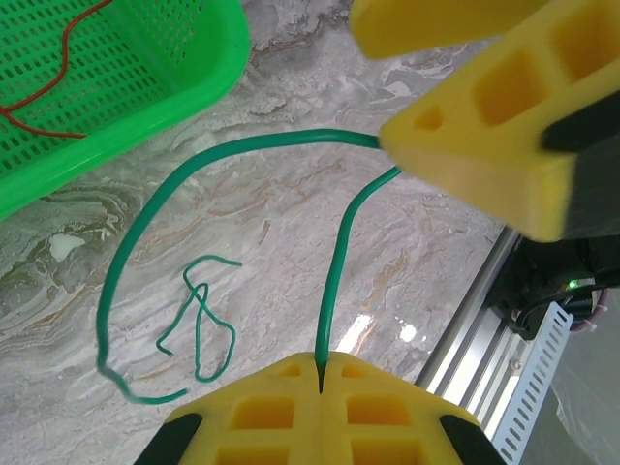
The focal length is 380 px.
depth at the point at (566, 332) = 44 centimetres
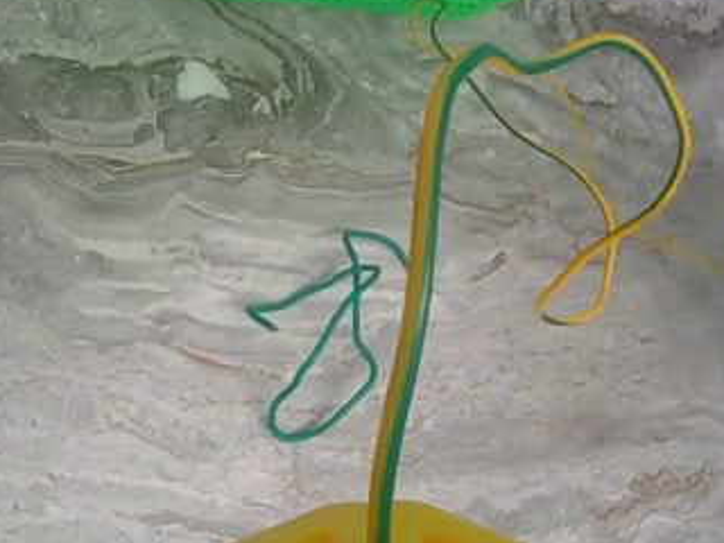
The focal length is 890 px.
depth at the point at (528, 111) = 43 centimetres
